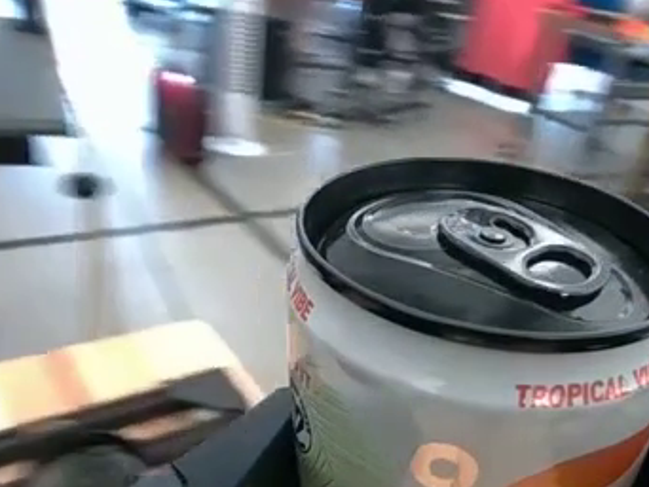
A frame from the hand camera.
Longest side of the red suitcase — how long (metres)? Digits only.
0.452
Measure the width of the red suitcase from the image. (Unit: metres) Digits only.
0.260
